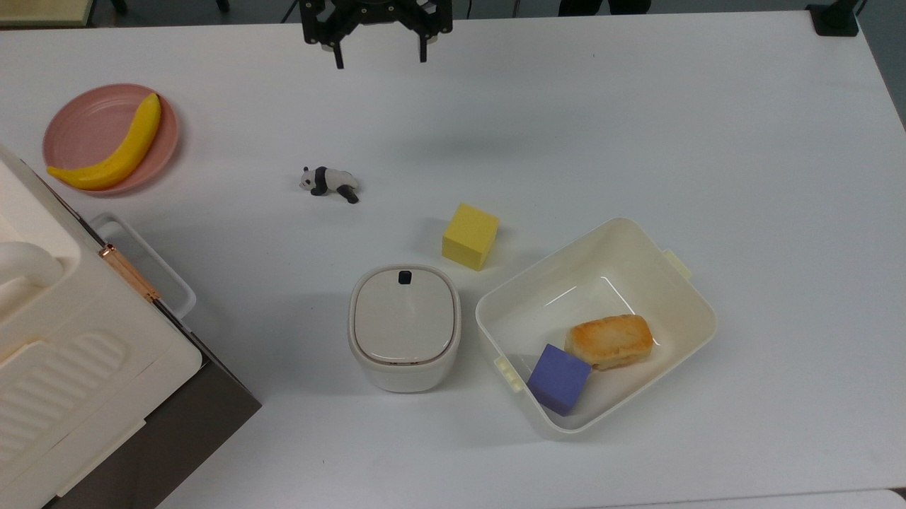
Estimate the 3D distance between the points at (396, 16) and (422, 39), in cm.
5.3
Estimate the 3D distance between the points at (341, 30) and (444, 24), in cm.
10.2
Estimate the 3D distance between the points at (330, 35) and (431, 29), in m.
0.101
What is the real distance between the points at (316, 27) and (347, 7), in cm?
4.0
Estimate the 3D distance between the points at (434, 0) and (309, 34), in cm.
12.7
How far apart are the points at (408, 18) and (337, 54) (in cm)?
9.0
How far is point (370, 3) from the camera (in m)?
0.556
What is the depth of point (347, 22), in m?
0.602
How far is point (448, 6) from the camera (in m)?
0.607
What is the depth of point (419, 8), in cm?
63.2
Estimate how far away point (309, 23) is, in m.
0.603
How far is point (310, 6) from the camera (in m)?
0.581
